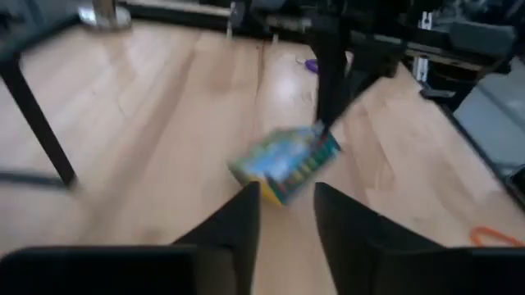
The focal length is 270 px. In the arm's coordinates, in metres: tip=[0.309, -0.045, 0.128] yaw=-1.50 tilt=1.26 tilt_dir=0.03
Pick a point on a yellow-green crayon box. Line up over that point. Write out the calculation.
Yellow-green crayon box: pixel (281, 162)
Going straight down, the gripper lands: below the picture
Gap right in the picture ≈ 0.010 m
Gap up in the picture ≈ 0.084 m
Picture right, in the arm's axes = (cos(yaw), sin(yaw)) = (cos(-1.50), sin(-1.50)) = (0.071, -0.997)
Picture up, in the arm's axes = (-sin(yaw), cos(yaw)) = (0.997, 0.071)
Move = gap right × picture right + gap up × picture up = 0.010 × (0.071, -0.997) + 0.084 × (0.997, 0.071) = (0.084, -0.004) m
New position = tip + move = (0.309, -0.045) + (0.084, -0.004) = (0.393, -0.049) m
Distance to move = √(0.084² + (-0.004)²) = 0.084 m
Already lined up (within 0.02 m)? 0.084 ≥ 0.02, so no
